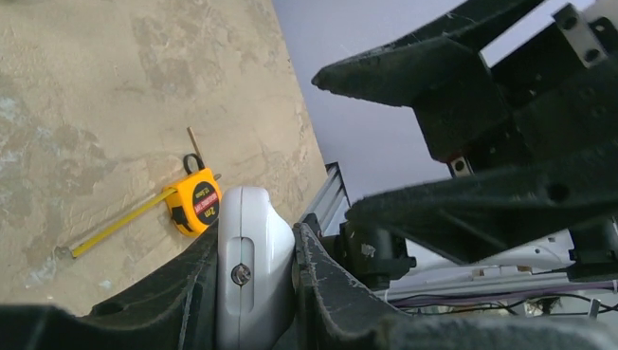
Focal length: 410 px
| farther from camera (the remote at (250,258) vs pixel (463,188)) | Pixel (463,188). |
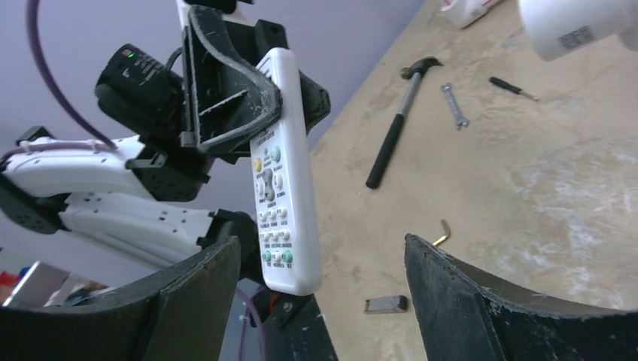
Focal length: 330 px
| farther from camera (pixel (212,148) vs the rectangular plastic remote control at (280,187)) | Pixel (212,148). |
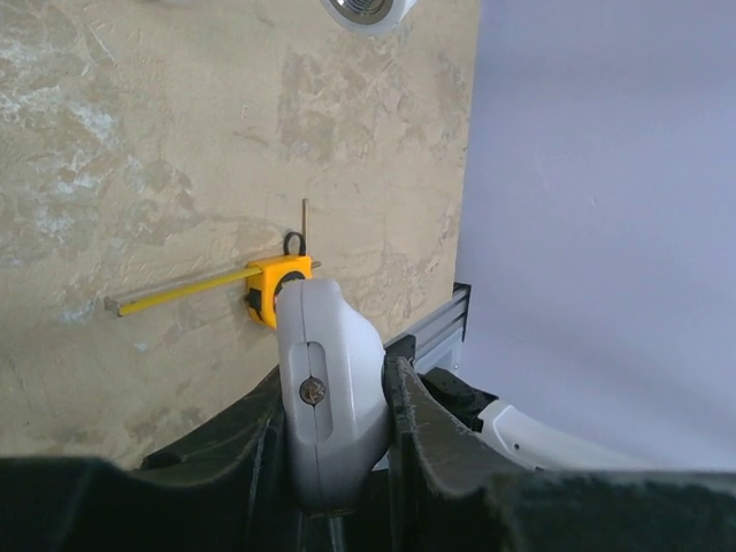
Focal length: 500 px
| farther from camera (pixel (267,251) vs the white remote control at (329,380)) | Pixel (267,251). |
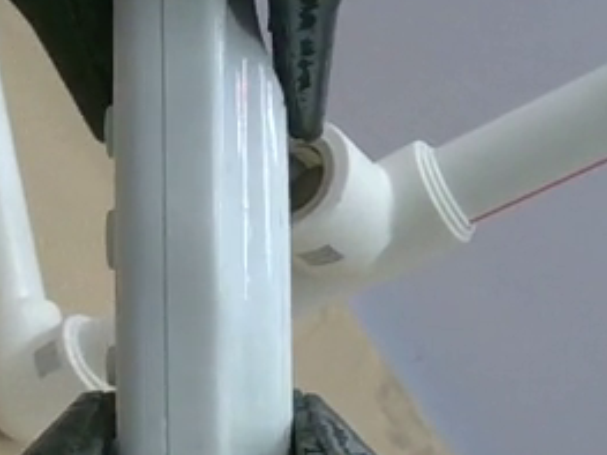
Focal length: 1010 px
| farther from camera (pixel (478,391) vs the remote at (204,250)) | Pixel (478,391). |
